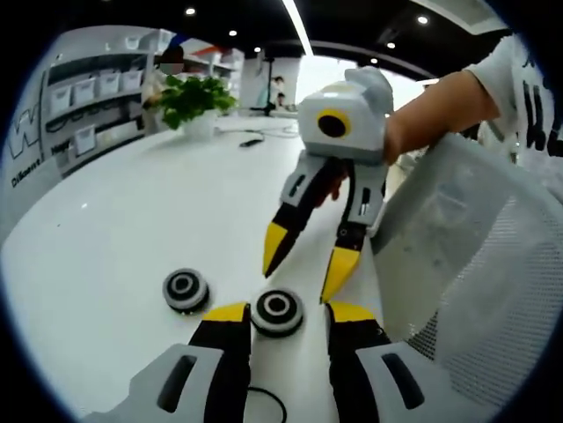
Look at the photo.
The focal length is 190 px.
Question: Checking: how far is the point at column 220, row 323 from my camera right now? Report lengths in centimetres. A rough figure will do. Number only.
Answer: 8

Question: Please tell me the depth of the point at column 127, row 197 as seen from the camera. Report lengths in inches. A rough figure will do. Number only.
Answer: 11

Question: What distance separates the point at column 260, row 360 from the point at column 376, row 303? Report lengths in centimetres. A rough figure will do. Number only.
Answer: 12

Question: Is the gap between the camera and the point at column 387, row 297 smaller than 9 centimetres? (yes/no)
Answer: No.

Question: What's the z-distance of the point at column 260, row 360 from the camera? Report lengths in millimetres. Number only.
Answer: 108

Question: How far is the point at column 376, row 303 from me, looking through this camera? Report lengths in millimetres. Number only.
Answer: 155

